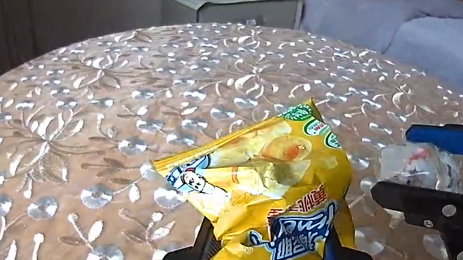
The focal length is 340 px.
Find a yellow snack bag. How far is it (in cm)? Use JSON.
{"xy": [264, 200], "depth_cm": 9.9}
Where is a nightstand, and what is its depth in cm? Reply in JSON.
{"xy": [230, 1], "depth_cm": 112.3}
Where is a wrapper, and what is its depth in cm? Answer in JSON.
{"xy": [421, 164], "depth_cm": 16.2}
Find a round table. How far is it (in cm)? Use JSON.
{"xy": [46, 135], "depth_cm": 27.2}
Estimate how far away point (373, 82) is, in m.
0.44
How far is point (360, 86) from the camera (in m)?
0.42
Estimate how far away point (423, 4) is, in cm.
122.1
